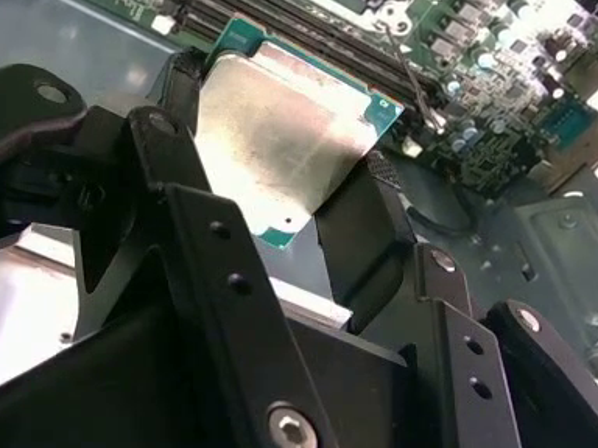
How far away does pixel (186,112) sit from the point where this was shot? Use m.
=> 0.127 m.
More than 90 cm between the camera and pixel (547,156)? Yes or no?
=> no
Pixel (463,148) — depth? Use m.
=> Looks like 0.357 m.
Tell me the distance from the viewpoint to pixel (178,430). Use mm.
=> Pixel (178,430) sits about 70 mm away.
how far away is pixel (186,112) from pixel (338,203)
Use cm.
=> It comes to 4.7 cm.
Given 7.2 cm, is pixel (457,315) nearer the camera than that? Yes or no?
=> no
